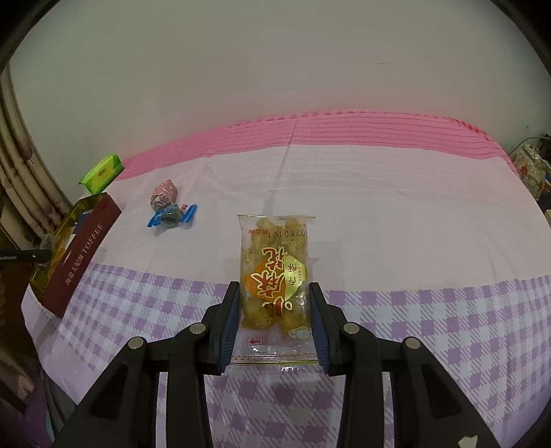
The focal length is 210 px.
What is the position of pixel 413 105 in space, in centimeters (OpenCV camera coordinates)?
(30.9, -28.7, 33.6)

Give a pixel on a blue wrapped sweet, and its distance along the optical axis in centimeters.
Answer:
(172, 216), 24.2 centimeters

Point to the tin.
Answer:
(65, 238)

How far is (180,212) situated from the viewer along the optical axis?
250 millimetres

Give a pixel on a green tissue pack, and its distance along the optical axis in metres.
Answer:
(102, 172), 0.425 metres

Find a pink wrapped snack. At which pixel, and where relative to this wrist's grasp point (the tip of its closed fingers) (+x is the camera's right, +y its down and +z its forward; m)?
[164, 195], offset (-0.159, -0.091, 0.141)

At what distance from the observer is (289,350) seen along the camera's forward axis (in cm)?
10.5

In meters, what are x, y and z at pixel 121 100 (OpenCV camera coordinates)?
(-0.431, -0.376, 0.388)

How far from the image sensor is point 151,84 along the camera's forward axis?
0.367 metres

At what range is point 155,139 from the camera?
49.6 centimetres

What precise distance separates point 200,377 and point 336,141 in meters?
0.352

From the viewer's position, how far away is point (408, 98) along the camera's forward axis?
12.85 inches

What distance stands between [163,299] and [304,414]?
162mm

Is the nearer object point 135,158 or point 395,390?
point 395,390

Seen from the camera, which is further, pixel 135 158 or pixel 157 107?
pixel 135 158

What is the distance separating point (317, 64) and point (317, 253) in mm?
388

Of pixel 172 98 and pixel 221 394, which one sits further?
pixel 172 98

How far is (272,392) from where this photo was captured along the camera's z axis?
0.374 feet

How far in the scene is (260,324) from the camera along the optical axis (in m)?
0.107

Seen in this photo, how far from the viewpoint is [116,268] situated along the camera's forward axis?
0.222m

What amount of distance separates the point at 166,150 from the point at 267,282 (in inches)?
20.01
